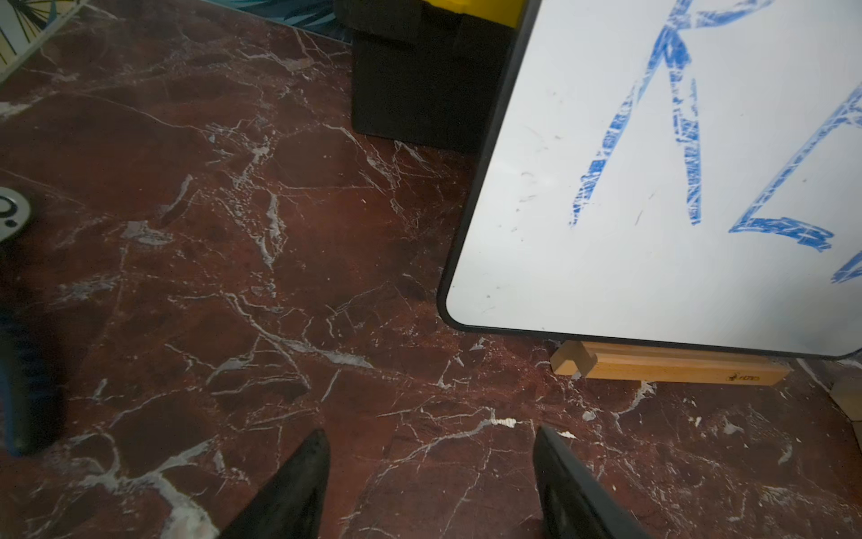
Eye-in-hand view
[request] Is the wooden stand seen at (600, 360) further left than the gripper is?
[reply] no
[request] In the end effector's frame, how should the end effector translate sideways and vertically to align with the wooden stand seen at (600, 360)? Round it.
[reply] right by 0.11 m and down by 0.06 m
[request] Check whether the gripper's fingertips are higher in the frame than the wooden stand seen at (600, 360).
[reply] no
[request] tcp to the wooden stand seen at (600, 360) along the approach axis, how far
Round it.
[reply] 0.09 m
